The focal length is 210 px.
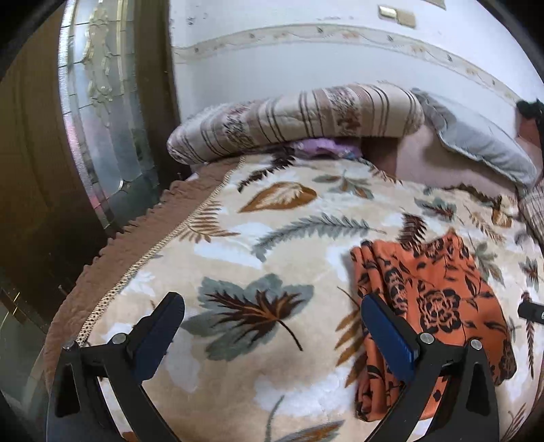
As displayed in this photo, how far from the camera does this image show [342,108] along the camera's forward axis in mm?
404

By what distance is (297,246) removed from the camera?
0.334 meters

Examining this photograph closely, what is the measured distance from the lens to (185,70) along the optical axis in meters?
0.743

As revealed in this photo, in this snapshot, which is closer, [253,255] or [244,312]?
[244,312]

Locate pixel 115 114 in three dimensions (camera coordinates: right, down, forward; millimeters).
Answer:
(-591, -455, 527)

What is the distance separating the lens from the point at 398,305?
18.0 centimetres

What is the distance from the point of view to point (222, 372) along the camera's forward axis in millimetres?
179

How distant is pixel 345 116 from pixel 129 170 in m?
0.801

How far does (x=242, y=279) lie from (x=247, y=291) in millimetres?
25

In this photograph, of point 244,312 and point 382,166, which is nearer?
point 244,312

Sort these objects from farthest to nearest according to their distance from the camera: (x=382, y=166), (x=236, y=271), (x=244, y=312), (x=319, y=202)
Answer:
(x=382, y=166), (x=319, y=202), (x=236, y=271), (x=244, y=312)

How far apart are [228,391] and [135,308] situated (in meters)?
0.170

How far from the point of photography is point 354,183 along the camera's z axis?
49.5cm

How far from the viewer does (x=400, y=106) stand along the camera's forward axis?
36.2 centimetres

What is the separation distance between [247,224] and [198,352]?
0.245m

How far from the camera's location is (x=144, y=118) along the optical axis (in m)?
0.668

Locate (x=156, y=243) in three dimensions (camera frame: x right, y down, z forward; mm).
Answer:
(-213, 17, 345)

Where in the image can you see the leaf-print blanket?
(272, 238)
